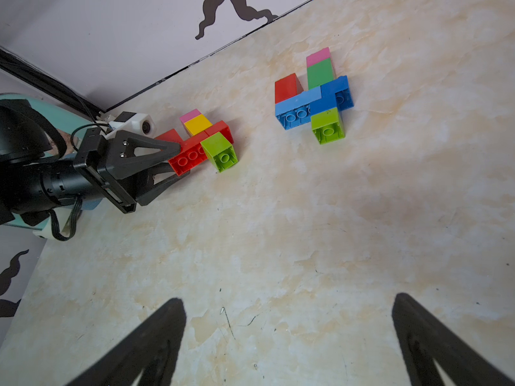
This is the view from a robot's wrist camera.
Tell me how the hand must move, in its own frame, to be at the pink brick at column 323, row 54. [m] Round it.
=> 0.04 meters to the right, 0.11 meters up and 0.27 meters forward in the gripper frame.
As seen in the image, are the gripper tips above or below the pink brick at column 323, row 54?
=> The gripper tips appear below the pink brick at column 323, row 54 in the image.
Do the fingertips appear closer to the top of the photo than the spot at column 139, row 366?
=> Yep.
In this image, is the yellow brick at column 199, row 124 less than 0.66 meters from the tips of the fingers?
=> yep
